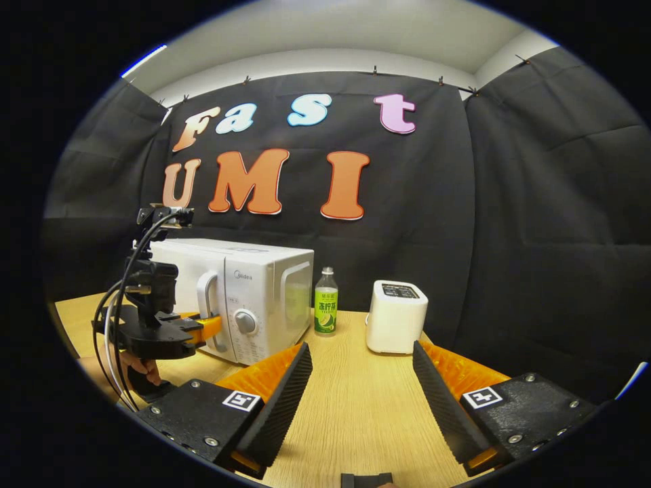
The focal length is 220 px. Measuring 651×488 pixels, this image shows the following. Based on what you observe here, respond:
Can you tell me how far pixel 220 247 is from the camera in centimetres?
44.2

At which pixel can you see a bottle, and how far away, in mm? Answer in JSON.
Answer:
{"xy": [326, 301], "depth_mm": 541}

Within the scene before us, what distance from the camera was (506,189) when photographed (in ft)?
1.785

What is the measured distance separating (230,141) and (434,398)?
3.498 ft

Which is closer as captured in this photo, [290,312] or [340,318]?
[290,312]

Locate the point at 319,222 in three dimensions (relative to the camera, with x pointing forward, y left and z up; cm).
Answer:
(76.1, 2.4, 8.6)

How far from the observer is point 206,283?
30.0 cm

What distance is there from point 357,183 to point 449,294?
0.592m

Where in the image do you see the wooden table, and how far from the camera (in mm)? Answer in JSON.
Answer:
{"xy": [357, 406], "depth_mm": 258}

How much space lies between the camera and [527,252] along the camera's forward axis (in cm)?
46.2

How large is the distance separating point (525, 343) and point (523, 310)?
0.145 metres

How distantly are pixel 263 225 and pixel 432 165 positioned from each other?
27.32 inches

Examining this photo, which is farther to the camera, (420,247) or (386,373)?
(420,247)

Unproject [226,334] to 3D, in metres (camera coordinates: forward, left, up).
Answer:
(0.334, 0.189, -0.184)

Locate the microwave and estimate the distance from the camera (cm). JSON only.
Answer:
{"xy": [242, 298], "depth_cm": 32.4}

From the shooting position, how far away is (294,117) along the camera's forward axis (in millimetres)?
764

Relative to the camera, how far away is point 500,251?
56.6cm

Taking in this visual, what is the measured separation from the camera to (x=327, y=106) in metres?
0.749

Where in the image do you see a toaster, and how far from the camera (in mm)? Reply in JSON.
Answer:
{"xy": [397, 317], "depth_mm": 424}

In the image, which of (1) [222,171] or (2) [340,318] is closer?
(2) [340,318]

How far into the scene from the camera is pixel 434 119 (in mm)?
693
